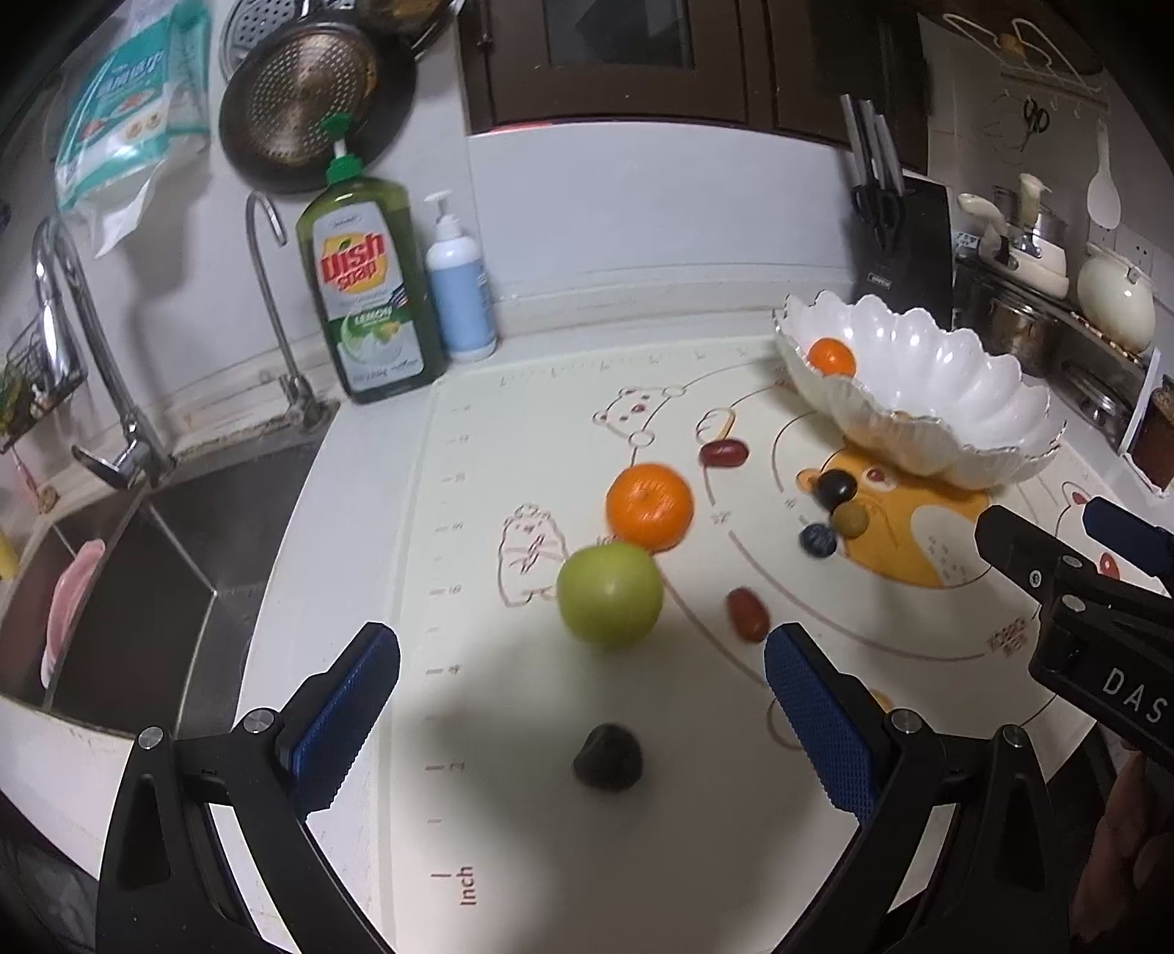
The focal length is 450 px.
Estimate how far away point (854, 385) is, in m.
0.24
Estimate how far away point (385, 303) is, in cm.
36.3
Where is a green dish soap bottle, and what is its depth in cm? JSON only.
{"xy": [360, 256], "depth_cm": 32.6}
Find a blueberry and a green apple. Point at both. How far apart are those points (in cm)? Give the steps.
Blueberry: at (609, 763), depth ≈ 14.4 cm
Green apple: at (609, 584), depth ≈ 18.3 cm
Difference in the image plane ≈ 6.1 cm
Depth difference = 18.3 − 14.4 = 3.9 cm
Straight-line distance = √(difference in the image plane² + depth difference²) = √(6.1² + 3.9²) = 7.2 cm
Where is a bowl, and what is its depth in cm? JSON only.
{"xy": [952, 412], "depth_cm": 32.7}
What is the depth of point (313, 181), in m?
0.33
